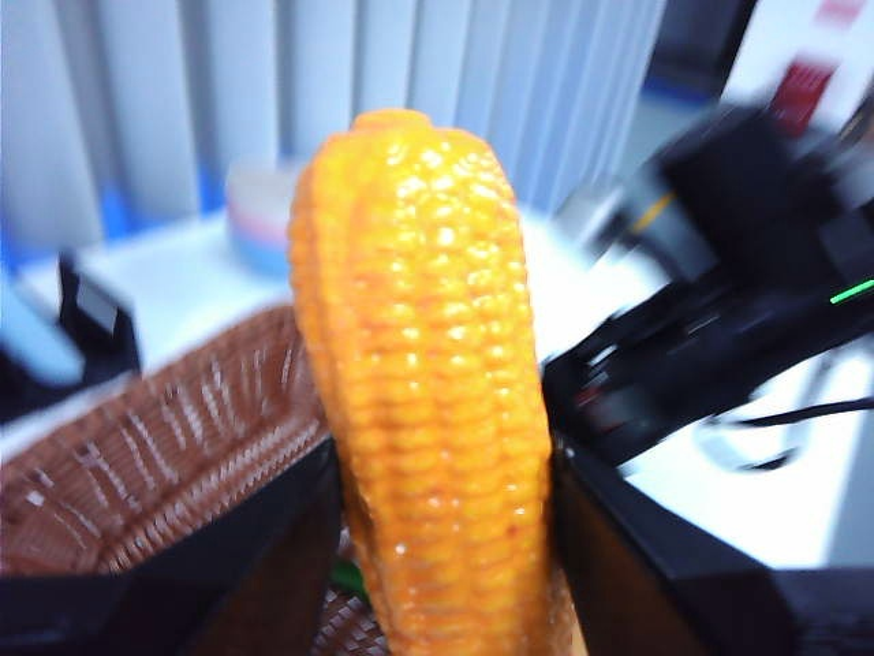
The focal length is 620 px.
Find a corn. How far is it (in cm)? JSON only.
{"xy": [422, 383], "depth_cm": 10.9}
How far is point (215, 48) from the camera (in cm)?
77.6
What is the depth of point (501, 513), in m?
0.116
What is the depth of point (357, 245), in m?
0.106
